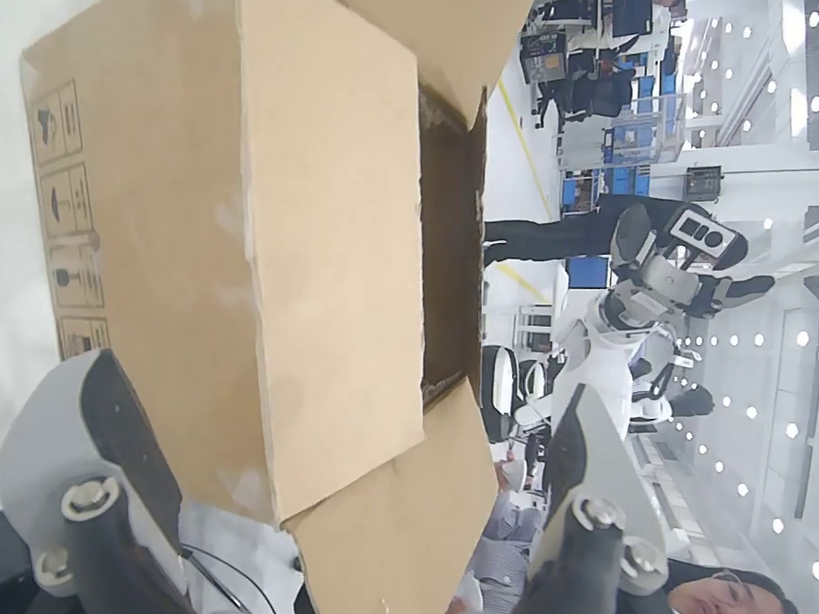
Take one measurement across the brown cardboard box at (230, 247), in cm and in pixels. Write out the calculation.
Real size ~ 33.1 cm
Edge pixels: (44, 233), (480, 268)
Size in pixels = sqrt((480 - 44)**2 + (268 - 233)**2) = 437 px
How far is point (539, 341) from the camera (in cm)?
552.2
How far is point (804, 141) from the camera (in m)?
6.103
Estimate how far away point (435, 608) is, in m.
0.294
